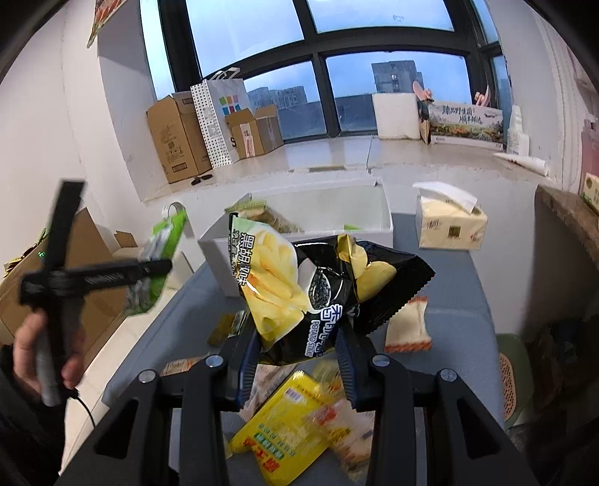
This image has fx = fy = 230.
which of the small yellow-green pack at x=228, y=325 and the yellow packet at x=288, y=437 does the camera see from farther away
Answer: The small yellow-green pack is the more distant one.
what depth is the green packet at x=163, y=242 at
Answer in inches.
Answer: It's 8.5 in away.
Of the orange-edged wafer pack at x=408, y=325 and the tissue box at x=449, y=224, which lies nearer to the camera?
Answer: The nearer one is the orange-edged wafer pack.
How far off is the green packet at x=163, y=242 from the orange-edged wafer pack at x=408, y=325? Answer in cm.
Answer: It's about 29.8 cm.
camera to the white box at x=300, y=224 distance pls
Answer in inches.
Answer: Looks like 19.7 in.
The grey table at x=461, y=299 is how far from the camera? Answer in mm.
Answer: I'd estimate 272 mm.
